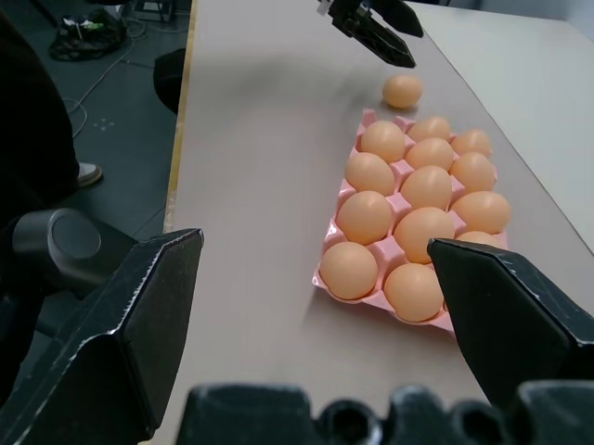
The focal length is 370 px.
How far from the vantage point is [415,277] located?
24.4cm

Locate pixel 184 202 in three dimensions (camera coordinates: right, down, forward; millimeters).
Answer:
(-93, -16, 314)

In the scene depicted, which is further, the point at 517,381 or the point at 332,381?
the point at 332,381

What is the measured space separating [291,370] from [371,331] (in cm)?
6.4

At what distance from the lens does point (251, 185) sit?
1.111 feet

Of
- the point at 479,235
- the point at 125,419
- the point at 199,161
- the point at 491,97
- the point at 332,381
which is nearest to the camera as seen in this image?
the point at 125,419

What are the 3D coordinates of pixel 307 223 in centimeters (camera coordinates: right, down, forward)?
(1.3, 0.2, 31.9)

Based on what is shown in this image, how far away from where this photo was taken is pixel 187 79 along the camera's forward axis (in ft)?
1.46

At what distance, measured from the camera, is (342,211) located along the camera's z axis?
0.28 meters

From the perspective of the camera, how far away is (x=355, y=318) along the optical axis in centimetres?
26.5

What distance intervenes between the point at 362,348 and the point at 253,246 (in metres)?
0.11

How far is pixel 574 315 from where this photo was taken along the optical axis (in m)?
0.06

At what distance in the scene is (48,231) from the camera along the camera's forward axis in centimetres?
38.9

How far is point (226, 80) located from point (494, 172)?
0.32 metres

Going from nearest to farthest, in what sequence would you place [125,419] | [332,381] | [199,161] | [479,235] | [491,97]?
[125,419]
[332,381]
[479,235]
[199,161]
[491,97]

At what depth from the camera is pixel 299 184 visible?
0.35m

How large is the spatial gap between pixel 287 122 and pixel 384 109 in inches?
5.10

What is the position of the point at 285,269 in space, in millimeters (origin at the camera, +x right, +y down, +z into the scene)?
(-6, 37, 285)

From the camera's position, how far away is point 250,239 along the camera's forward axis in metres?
0.30

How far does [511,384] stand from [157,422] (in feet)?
0.22

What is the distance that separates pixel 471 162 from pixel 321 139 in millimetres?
152
